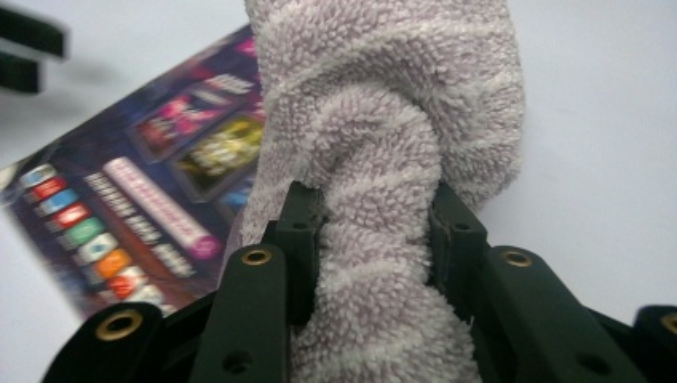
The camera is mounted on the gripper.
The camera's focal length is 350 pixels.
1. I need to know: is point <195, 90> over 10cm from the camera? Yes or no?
Yes
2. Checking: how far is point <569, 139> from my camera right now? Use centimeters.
20.5cm
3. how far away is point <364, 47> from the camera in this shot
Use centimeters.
8.0cm
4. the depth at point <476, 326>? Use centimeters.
7.4cm
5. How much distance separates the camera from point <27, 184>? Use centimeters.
20.1cm
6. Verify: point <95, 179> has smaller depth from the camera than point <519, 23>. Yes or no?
Yes
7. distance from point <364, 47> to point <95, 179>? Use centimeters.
19.2cm
